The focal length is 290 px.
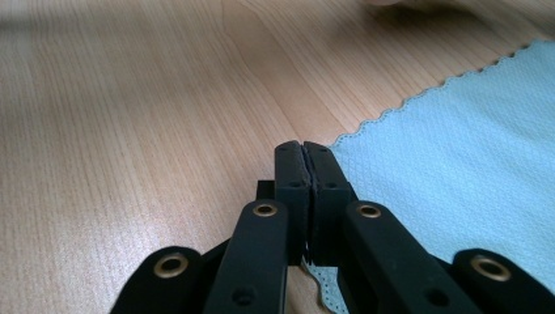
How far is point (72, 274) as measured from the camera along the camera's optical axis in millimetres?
91

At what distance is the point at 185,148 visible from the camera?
0.385ft

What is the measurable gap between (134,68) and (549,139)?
0.664ft

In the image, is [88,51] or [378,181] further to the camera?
[88,51]

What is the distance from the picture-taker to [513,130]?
13.7cm

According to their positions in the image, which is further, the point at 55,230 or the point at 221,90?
the point at 221,90

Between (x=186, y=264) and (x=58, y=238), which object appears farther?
(x=58, y=238)

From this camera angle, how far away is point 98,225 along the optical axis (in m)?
0.10

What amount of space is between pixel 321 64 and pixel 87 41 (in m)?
0.12

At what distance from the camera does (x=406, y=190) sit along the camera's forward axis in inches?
4.58

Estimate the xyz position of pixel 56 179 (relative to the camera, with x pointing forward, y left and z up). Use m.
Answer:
(0.106, 0.083, -0.009)

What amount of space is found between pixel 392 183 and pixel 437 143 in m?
0.03

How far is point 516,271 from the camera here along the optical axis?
55mm

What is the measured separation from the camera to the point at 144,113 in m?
0.12

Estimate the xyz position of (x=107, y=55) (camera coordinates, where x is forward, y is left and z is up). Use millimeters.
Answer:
(139, 83, 50)

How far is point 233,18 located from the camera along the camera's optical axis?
0.16 meters

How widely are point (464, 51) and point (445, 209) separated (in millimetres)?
104

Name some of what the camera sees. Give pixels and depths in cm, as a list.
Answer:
- cloth (458, 144): 13.0 cm
